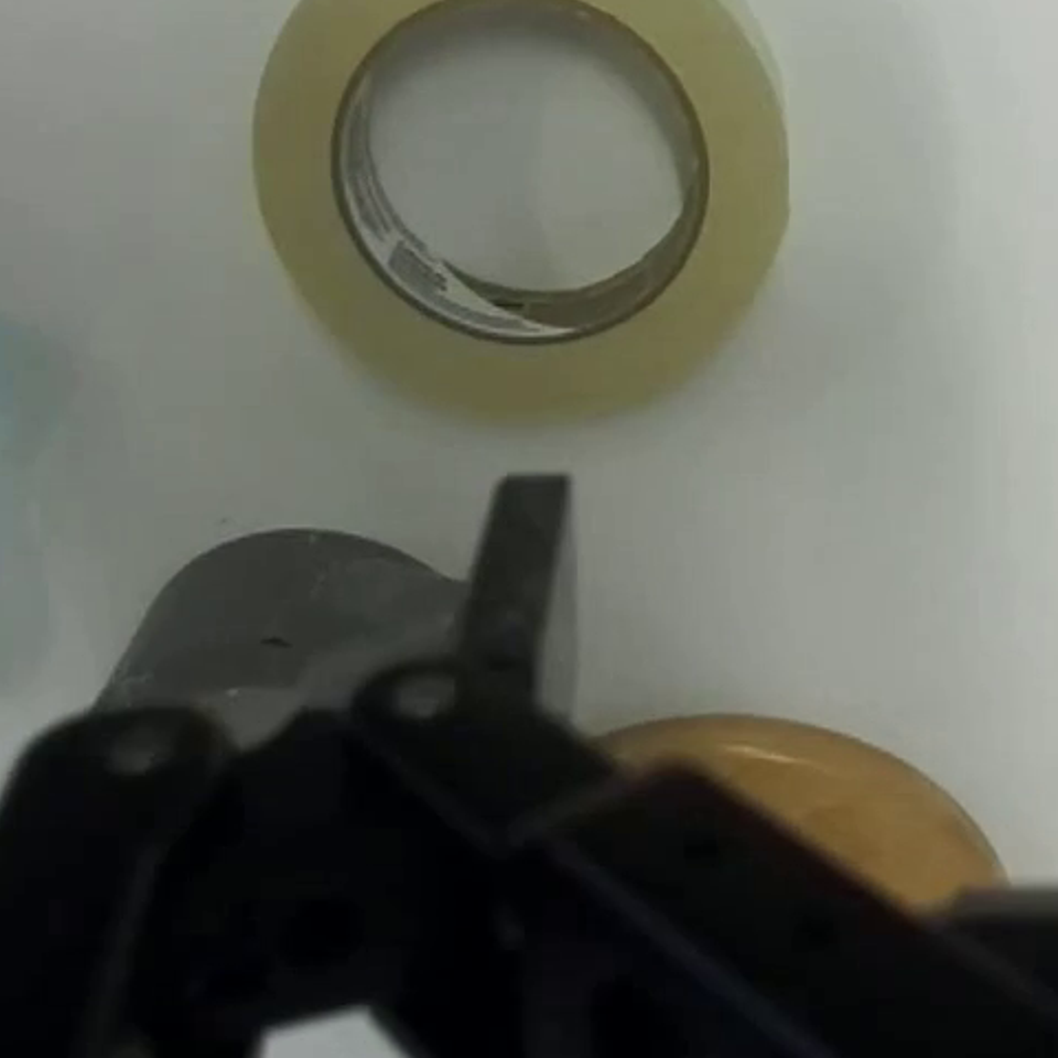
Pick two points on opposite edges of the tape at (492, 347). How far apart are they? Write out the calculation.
Actual size ≈ 11.3 cm
Edges: (254, 152), (785, 152)
Size in pixels = 785 - 254 = 531 px
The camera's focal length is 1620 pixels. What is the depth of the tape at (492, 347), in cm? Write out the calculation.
Depth = focal length * actual size / size in pixels = 1620 * 11.3 / 531 = 34.5 cm
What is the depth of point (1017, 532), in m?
0.397
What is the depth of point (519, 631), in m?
0.126
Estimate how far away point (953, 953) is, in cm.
8.2
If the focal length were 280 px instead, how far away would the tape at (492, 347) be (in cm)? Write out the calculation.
Depth = focal length * actual size / size in pixels = 280 * 11.3 / 531 = 6.0 cm
